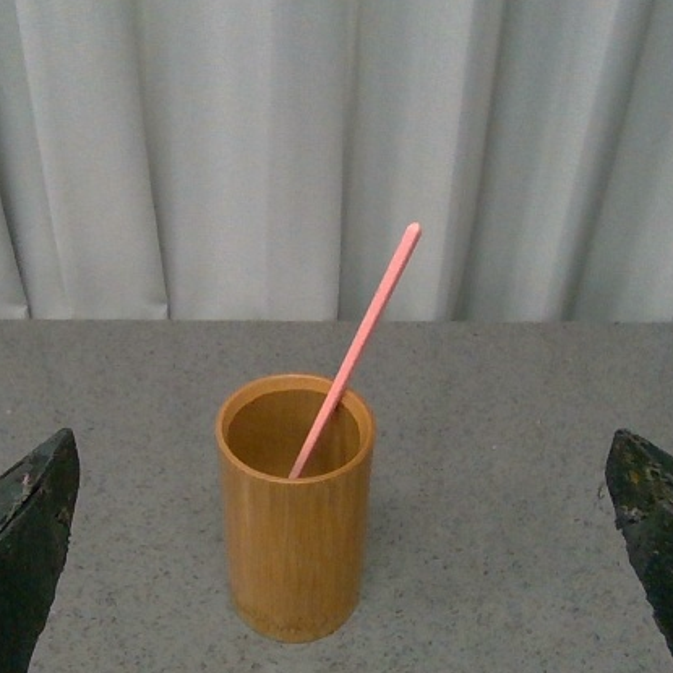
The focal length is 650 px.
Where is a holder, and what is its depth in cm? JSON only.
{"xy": [295, 553], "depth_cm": 31.8}
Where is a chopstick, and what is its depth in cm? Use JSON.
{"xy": [365, 326], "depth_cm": 33.4}
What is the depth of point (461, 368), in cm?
57.3
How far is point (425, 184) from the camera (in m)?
0.58
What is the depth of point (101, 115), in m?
0.53
